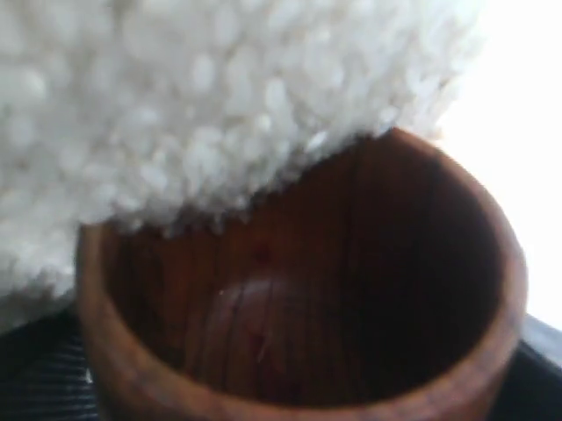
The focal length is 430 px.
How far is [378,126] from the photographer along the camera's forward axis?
0.326 feet

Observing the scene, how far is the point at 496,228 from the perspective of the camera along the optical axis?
0.263 ft

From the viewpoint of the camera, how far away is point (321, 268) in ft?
0.401

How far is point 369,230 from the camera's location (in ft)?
0.364

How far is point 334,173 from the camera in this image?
106 mm

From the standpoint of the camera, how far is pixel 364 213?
110 millimetres

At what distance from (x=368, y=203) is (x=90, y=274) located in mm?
66

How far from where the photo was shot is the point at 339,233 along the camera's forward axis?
11.6 cm

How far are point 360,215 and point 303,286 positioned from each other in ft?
0.094

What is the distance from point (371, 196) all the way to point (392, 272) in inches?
0.81

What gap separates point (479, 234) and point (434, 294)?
0.84 inches

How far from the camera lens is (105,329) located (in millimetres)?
63

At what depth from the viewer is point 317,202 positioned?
0.112 meters

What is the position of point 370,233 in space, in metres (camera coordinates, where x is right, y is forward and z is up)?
(0.023, 0.111, -0.010)

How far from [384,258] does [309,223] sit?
0.069ft

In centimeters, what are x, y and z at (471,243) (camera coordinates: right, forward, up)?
(3.8, 8.7, -1.0)

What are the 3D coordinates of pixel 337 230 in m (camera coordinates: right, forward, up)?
(0.015, 0.115, -0.010)
